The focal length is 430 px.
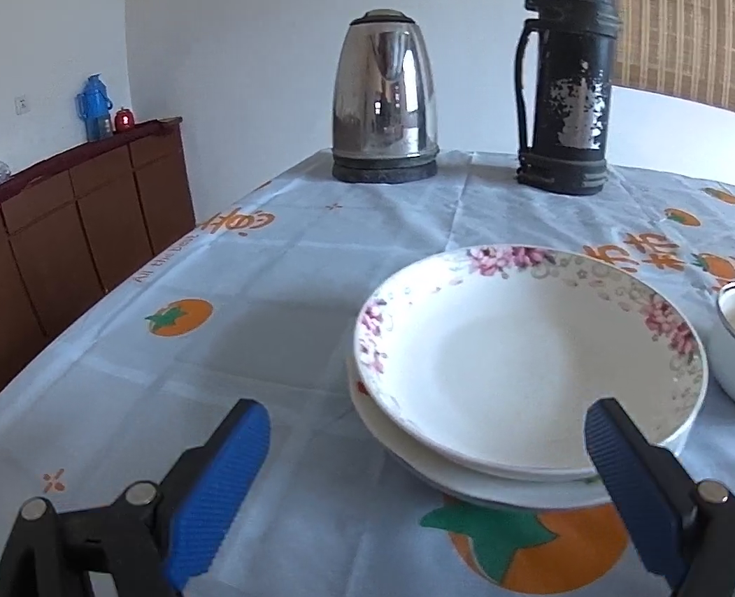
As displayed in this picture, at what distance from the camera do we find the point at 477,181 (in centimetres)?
57.2

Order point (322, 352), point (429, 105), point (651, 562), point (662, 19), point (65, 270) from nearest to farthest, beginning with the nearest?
point (651, 562) < point (322, 352) < point (429, 105) < point (662, 19) < point (65, 270)

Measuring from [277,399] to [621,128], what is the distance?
1874mm

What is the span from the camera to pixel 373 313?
0.725 feet

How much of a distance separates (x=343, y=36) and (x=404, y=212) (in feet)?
5.341

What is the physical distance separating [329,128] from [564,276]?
188.4cm

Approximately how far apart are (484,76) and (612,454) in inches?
72.18

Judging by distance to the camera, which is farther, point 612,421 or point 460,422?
point 460,422

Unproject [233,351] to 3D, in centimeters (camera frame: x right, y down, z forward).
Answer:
(-9.0, 3.5, 27.5)

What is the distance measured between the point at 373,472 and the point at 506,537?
0.068 metres

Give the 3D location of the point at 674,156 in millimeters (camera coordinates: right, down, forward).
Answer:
(1344, -634, 1464)

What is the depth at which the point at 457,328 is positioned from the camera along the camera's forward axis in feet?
0.794

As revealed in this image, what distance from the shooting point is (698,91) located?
4.233 ft

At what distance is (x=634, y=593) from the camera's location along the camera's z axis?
4.55 inches

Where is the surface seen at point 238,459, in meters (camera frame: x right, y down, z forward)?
(-0.033, 0.039, 0.097)

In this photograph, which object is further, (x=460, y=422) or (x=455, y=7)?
(x=455, y=7)

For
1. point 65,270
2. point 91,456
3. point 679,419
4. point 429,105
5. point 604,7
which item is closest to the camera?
point 679,419

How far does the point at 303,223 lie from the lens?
46.6 centimetres

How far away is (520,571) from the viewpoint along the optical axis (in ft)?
0.450

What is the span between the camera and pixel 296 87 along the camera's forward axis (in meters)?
1.871

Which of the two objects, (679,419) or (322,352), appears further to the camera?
(322,352)

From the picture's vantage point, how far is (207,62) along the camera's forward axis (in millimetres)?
1933

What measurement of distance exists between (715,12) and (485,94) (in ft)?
3.910
